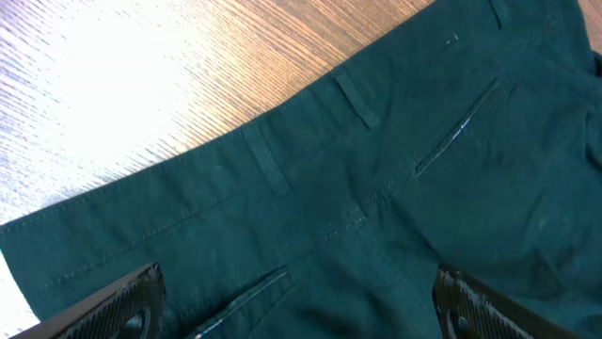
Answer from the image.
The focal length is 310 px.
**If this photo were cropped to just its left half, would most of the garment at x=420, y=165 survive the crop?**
no

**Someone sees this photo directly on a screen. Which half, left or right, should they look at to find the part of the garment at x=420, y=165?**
right

